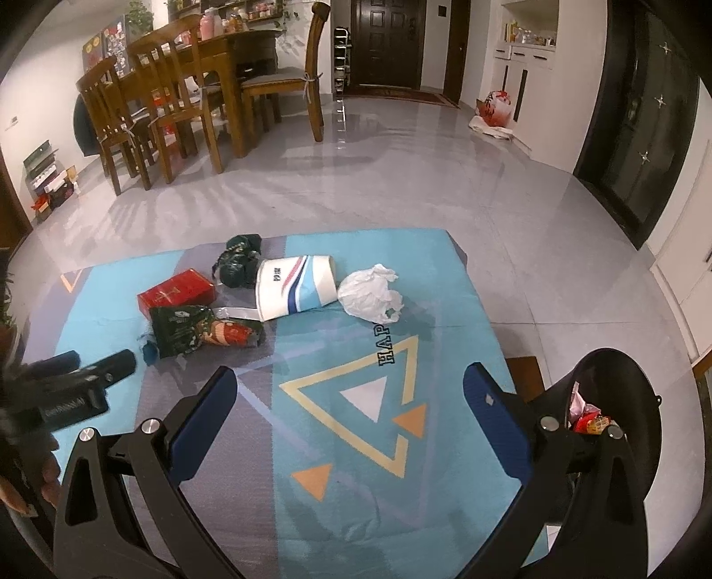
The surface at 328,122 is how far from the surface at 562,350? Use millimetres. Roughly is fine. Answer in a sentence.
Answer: The surface at 562,350 and the surface at 328,122 are 1995 mm apart.
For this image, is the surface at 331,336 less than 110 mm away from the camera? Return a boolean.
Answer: false
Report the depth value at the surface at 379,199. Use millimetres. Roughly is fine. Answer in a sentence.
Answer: Measured from the camera, the surface at 379,199 is 1023 mm away.
